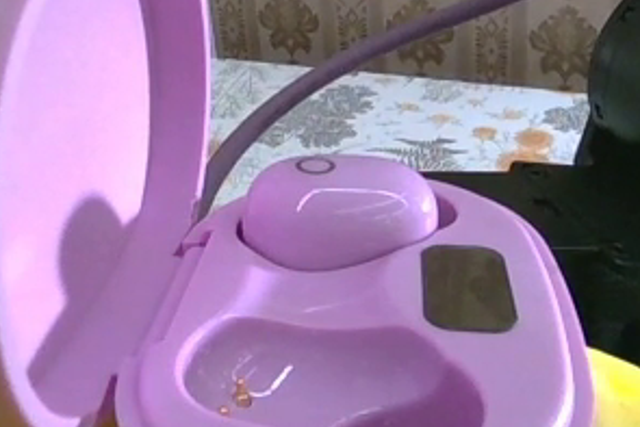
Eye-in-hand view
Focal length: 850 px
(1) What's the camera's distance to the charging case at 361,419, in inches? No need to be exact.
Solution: 3 inches.
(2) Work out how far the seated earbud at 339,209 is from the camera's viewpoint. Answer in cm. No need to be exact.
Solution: 9 centimeters.
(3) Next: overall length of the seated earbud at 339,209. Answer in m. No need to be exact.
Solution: 0.02 meters.
